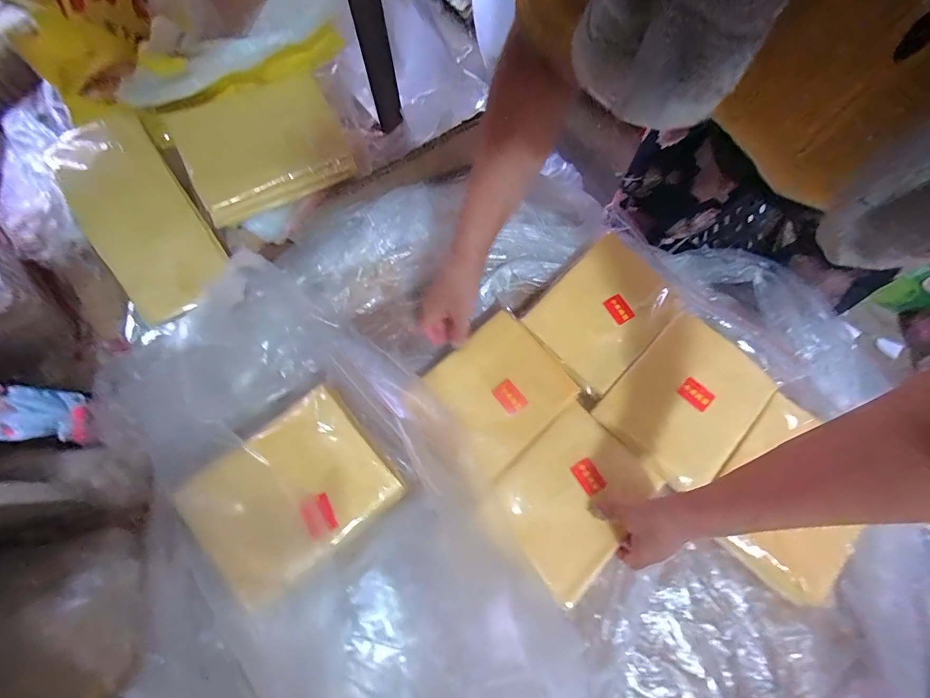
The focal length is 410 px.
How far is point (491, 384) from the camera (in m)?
0.529
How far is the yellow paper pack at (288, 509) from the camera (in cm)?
44.3
